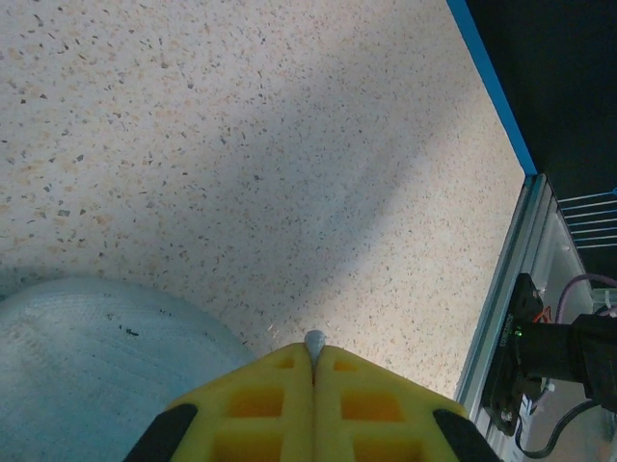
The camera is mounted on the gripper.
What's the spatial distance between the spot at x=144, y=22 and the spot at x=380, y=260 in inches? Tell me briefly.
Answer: Approximately 9.3 in.
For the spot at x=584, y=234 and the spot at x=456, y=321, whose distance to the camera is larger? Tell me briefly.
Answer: The spot at x=584, y=234 is more distant.
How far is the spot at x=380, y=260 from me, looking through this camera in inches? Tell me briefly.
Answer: That's 12.6 in.
